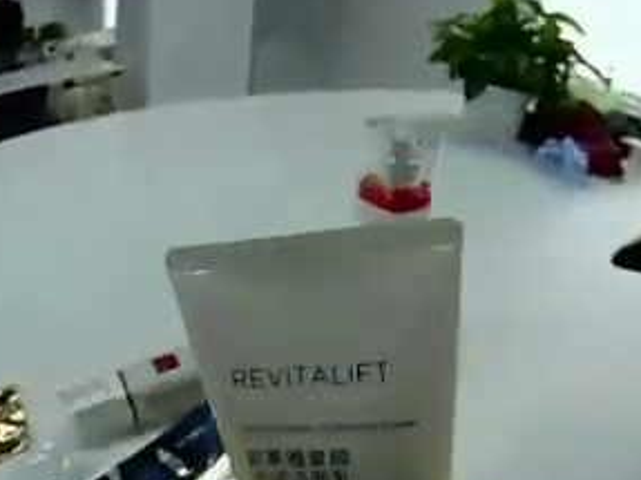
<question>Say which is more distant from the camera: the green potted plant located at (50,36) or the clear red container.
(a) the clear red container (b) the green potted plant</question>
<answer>(b) the green potted plant</answer>
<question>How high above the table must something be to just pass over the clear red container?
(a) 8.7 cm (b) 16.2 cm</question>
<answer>(b) 16.2 cm</answer>
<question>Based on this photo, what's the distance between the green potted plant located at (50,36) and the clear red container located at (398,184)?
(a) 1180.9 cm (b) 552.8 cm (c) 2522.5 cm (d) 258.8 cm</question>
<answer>(b) 552.8 cm</answer>
